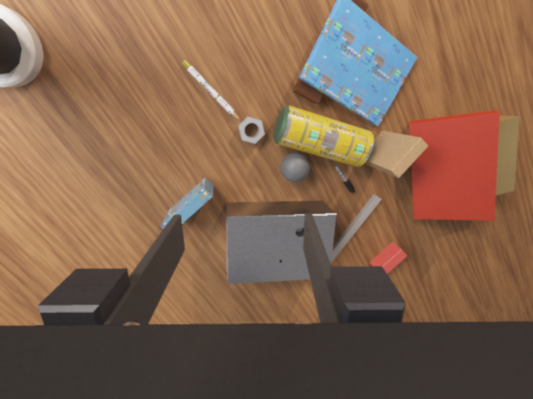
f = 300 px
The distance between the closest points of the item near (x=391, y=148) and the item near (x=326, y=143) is 0.7 cm.
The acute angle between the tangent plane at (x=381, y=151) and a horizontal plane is 90 degrees.
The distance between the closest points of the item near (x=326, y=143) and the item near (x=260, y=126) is 1.3 cm.
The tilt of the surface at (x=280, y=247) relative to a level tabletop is 0 degrees.
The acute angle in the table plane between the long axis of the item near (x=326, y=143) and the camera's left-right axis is 17 degrees.
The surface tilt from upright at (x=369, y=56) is 78 degrees.
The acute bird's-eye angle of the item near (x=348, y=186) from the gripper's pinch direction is 54 degrees.
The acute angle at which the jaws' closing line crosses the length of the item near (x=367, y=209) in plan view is 54 degrees.
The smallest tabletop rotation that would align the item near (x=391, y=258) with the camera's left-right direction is 44 degrees.
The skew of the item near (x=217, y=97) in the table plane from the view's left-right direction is 46 degrees.
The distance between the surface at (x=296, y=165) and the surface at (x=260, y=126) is 7.4 cm.
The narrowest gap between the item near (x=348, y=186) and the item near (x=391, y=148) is 3.3 cm.
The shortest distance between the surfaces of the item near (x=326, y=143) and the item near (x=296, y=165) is 0.5 cm.
